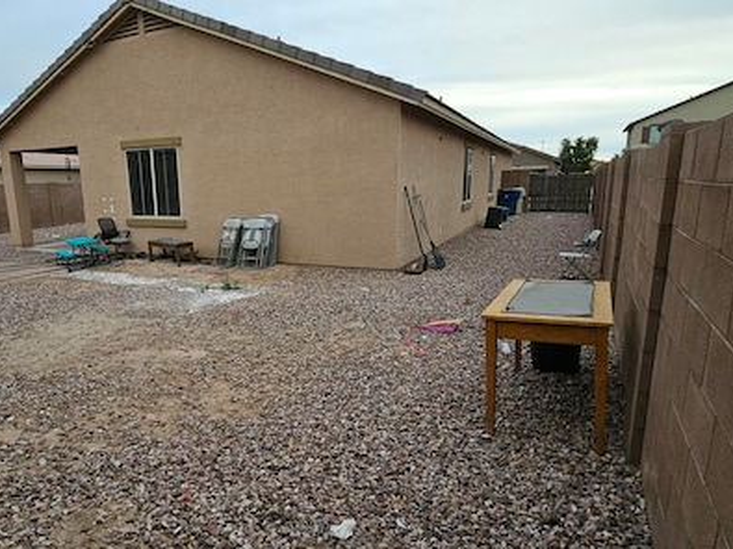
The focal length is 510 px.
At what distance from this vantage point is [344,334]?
5.40m

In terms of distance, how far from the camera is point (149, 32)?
9.53 m

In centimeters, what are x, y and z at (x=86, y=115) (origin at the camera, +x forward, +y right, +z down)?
(1046, -615, -349)

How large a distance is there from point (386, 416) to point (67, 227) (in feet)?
59.3

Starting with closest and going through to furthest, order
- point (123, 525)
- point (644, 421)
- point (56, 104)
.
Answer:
1. point (123, 525)
2. point (644, 421)
3. point (56, 104)

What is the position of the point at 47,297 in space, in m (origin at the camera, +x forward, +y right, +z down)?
(6.96, -4.72, 0.34)

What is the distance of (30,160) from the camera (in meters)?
20.3

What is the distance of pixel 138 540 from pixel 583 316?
259cm

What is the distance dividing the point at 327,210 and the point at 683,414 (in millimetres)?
7364

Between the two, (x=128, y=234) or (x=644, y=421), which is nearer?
(x=644, y=421)

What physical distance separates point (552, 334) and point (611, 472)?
2.46 feet

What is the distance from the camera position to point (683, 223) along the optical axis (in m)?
2.44

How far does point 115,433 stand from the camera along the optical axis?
3170 mm

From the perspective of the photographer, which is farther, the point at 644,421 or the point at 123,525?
the point at 644,421

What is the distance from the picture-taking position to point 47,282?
802 cm

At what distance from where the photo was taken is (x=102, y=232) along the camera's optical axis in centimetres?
1036

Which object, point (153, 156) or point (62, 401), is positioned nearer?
point (62, 401)

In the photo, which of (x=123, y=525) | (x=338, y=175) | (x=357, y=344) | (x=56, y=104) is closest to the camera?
(x=123, y=525)

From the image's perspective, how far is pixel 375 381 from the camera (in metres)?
4.13

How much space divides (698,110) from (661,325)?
3934 centimetres

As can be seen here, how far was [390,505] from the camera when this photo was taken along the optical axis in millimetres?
2582

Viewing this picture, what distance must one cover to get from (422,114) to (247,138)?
3.21 metres

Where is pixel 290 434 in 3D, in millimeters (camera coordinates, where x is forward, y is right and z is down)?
(3224, -496, 1018)
